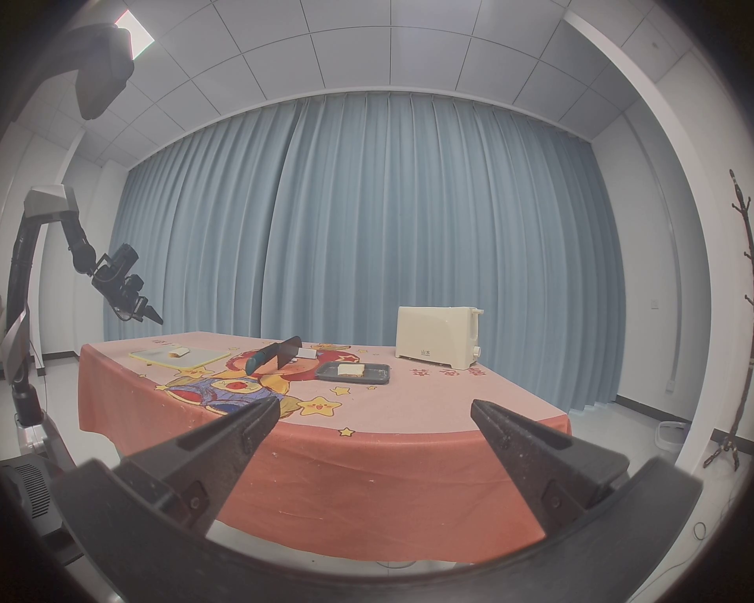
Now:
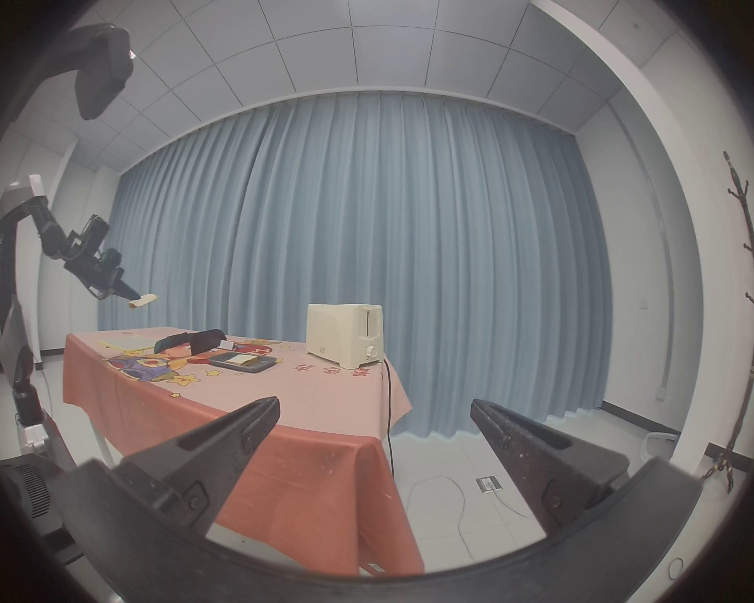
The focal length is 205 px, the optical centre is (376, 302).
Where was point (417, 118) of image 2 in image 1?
[449, 121]
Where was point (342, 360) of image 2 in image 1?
[454, 362]
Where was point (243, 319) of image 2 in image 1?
[278, 322]
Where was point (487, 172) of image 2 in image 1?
[518, 178]
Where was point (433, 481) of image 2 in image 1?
hidden
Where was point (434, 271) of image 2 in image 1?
[475, 273]
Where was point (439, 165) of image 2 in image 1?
[474, 169]
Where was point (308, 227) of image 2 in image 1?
[348, 227]
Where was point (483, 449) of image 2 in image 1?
hidden
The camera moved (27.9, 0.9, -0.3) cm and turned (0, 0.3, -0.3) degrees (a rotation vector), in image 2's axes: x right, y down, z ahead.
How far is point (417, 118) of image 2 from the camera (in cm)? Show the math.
Match in image 1: (449, 121)
Lens distortion: too large to triangulate
Estimated depth ≈ 132.6 cm
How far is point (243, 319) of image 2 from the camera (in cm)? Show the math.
Match in image 1: (278, 322)
Lens distortion: too large to triangulate
Estimated depth ≈ 132.2 cm
